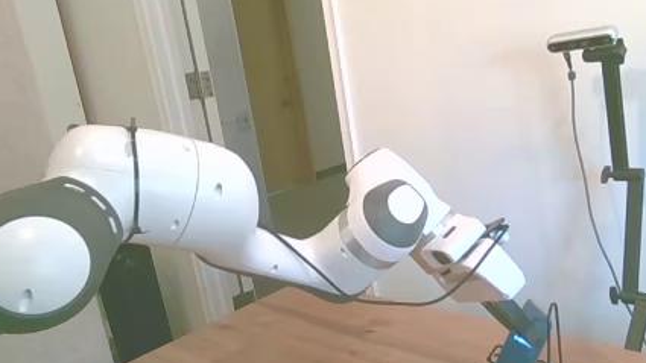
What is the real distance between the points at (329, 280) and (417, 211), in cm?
14.0
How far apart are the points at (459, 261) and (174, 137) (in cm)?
37.0
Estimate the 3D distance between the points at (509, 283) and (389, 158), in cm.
22.3
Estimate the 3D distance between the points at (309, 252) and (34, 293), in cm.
38.0
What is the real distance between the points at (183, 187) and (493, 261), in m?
0.38
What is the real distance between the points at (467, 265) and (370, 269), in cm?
12.0
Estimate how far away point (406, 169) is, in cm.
79.6
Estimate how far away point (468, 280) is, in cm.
79.4
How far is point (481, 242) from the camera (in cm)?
75.1
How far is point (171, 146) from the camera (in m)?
0.54
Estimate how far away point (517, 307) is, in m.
0.81
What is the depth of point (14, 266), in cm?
39.9
